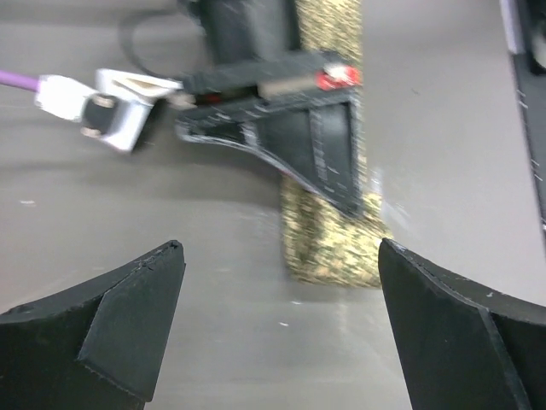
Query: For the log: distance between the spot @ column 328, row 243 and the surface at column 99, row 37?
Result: 24.9 cm.
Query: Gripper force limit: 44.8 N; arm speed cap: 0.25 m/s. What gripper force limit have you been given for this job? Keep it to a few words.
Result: 44.8 N
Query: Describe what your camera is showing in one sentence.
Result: Two dark gripper fingers reach over a grey surface toward a black device with a red part, which lies on a speckled gold strip near a purple cable with a white connector.
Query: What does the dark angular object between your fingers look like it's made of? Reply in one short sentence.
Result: It looks like it's made of black plastic.
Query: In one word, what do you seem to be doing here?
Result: Grasping
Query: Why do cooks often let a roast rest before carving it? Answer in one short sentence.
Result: Resting helps the meat hold on to its juices when it's cut.
